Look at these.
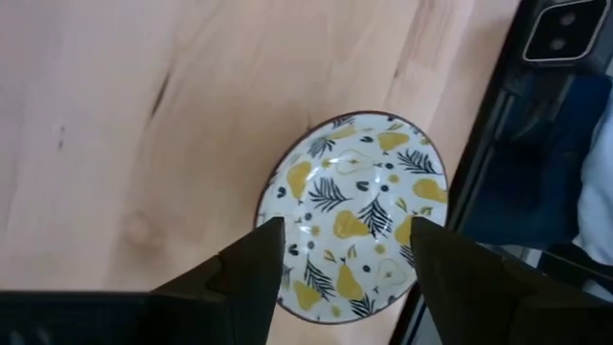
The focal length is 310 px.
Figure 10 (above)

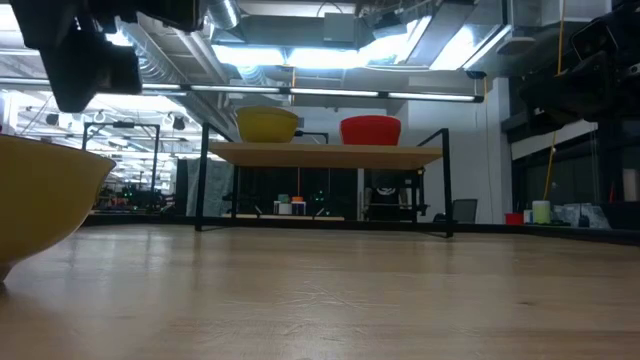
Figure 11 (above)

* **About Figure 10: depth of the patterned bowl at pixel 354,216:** 8.3 inches.
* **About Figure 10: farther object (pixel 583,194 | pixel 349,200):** Pixel 583,194.
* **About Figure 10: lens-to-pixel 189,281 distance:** 2.4 inches.
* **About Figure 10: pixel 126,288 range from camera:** 7.2 inches.
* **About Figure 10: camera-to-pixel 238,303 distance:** 2.3 inches.
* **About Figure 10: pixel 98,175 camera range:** 6.4 inches.
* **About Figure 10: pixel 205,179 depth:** 7.3 inches.
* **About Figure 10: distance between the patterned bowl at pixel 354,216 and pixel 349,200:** 0.5 inches.
